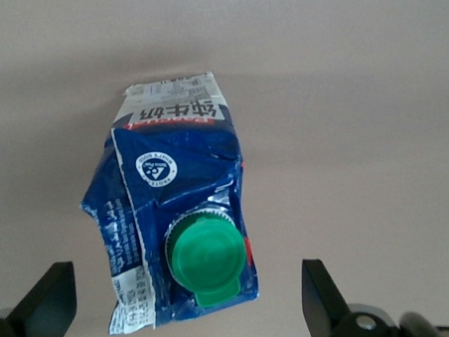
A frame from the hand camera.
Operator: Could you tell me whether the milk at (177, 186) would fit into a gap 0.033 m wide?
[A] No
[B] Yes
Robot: [A]
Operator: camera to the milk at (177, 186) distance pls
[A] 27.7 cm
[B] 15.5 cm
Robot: [B]
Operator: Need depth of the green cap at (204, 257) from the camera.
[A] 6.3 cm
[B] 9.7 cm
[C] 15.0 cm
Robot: [C]
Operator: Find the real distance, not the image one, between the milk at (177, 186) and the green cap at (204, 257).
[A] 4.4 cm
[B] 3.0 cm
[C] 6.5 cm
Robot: [B]
